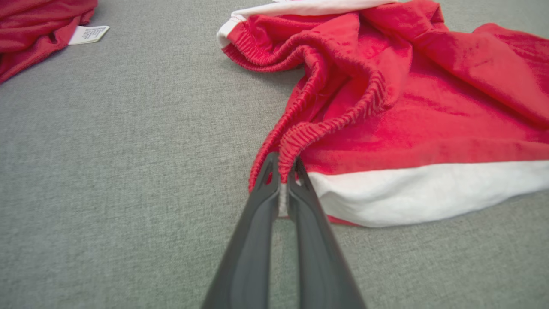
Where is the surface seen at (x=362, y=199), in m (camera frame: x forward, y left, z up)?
(0.107, -0.045, -0.027)

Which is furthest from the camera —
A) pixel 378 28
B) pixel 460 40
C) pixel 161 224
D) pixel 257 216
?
pixel 378 28

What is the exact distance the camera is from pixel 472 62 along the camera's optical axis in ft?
0.489

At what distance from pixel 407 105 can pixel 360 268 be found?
0.395 feet

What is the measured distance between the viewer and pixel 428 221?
11.9 centimetres

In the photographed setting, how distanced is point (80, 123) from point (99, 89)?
1.27 inches

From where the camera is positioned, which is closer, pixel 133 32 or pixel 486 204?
pixel 486 204

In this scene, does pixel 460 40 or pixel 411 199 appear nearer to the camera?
pixel 411 199

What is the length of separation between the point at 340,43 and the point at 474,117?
12.2 cm

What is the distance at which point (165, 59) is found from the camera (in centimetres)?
17.4

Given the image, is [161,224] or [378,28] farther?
[378,28]

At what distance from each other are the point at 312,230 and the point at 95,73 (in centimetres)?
20.7

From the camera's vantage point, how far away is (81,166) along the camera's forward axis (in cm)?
12.5

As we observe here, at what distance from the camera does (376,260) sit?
0.110m

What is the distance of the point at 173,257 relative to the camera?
105 millimetres

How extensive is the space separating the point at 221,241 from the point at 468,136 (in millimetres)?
167

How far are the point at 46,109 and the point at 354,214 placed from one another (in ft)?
0.739

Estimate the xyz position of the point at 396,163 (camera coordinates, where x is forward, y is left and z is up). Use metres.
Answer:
(0.122, -0.072, -0.009)

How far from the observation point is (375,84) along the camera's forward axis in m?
0.101

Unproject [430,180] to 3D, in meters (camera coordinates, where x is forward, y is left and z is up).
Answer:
(0.119, -0.090, -0.019)

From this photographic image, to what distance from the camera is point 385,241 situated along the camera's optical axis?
4.47 inches

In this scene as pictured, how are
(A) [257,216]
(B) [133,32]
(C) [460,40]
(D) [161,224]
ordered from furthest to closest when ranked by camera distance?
(B) [133,32], (C) [460,40], (D) [161,224], (A) [257,216]

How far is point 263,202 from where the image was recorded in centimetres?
7.6
